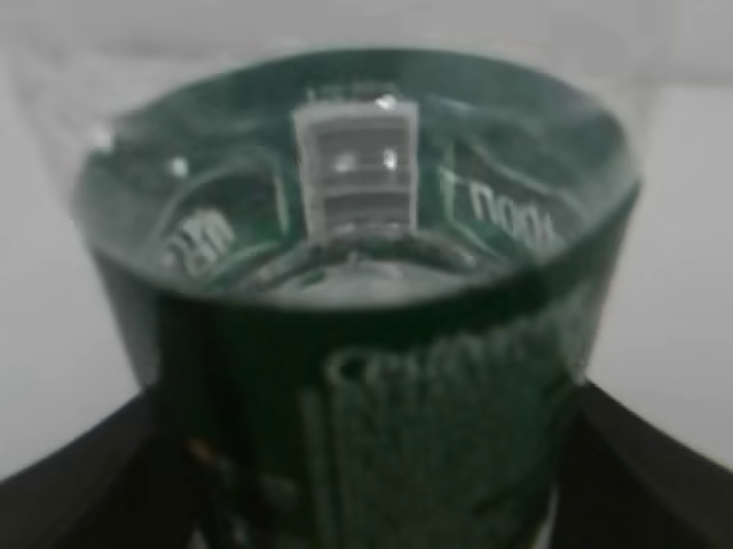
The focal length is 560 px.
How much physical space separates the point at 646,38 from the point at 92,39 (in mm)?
350

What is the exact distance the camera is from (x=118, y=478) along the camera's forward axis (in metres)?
0.074

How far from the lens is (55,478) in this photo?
7.3 centimetres

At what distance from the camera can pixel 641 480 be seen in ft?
0.238

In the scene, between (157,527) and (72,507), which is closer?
(72,507)

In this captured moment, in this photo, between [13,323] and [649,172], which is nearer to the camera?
[13,323]

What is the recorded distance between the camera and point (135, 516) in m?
0.079

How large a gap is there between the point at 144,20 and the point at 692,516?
40.1 centimetres

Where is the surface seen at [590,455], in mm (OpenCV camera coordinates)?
(34, 31, 86)

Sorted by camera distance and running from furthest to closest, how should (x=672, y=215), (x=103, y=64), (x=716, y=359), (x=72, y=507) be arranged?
(x=103, y=64)
(x=672, y=215)
(x=716, y=359)
(x=72, y=507)

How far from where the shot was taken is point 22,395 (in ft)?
0.441

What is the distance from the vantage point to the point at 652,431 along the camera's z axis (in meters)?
0.084

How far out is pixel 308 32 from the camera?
34.8 centimetres

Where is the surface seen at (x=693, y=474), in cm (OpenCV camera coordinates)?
(4.2, 2.9, 7.4)

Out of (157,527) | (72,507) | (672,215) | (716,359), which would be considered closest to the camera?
(72,507)

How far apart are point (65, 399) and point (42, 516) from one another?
7.6 cm

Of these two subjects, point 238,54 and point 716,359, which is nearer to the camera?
point 716,359

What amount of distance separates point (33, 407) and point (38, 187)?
0.120m

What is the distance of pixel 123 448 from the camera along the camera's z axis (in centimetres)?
8.0

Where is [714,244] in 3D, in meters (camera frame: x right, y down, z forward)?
(0.106, -0.003, 0.174)

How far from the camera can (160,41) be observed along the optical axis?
376 millimetres

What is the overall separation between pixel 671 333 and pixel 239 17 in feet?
1.024
